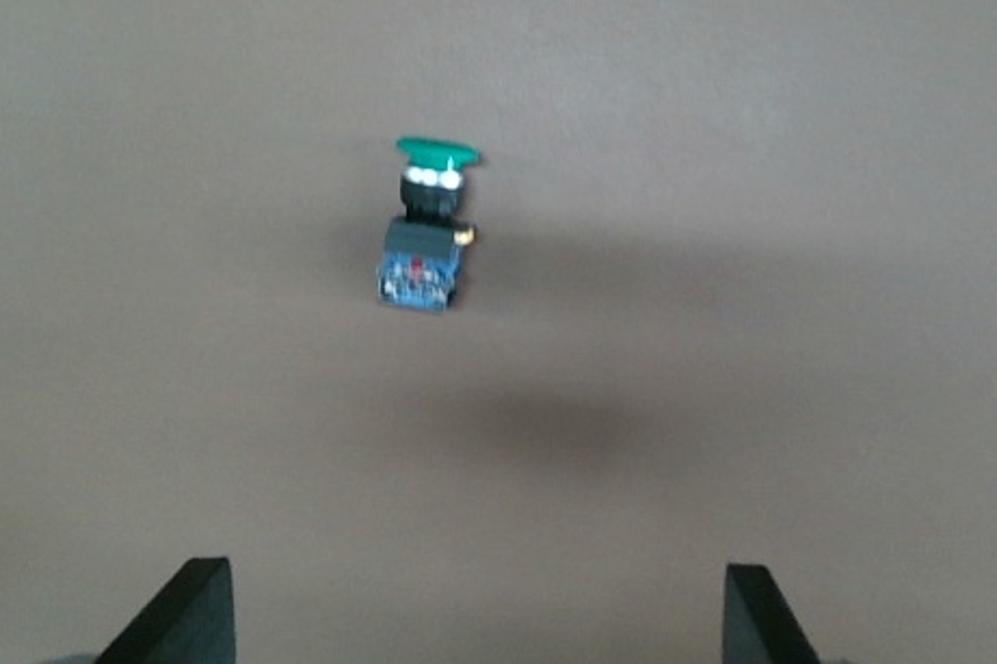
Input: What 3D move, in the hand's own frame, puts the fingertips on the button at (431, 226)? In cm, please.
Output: 3.9 to the left, 5.8 up and 23.9 forward
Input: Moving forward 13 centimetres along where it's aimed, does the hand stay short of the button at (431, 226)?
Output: Yes.
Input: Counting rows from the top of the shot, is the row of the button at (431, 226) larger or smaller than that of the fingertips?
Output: Smaller.
